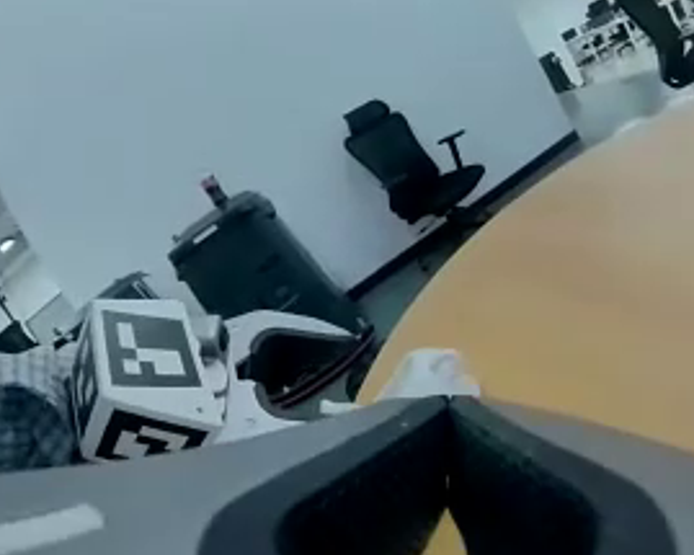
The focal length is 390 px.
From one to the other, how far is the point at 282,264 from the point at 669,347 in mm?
1675

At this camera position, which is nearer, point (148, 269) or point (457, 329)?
point (457, 329)

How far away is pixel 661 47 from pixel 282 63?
209.8cm

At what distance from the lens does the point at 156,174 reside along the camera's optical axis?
2183 mm

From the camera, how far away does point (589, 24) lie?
12.731 feet

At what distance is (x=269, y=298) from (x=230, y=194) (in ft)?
2.56

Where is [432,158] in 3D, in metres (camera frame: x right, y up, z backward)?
(0.513, 0.739, -2.325)

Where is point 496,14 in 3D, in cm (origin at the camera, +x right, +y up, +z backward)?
(94.9, 180.8, -216.1)

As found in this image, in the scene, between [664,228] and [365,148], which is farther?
[365,148]

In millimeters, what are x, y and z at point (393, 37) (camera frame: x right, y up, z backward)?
(225, 1481, -2148)

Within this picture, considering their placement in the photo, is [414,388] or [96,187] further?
[96,187]

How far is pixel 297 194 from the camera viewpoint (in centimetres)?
229.2

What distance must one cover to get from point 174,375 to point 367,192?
2.19 meters

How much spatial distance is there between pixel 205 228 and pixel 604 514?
1.79m

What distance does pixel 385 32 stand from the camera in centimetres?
213.7

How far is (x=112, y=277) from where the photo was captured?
228.8 cm

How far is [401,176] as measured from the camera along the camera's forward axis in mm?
2112

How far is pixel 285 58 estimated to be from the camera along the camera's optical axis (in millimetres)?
2115

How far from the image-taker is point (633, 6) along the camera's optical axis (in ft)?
4.18

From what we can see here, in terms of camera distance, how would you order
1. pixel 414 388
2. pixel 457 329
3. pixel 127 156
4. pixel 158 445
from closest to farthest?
pixel 158 445
pixel 414 388
pixel 457 329
pixel 127 156

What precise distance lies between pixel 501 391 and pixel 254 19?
2450mm

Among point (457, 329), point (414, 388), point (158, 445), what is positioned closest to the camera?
point (158, 445)

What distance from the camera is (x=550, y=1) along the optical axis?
3.80m
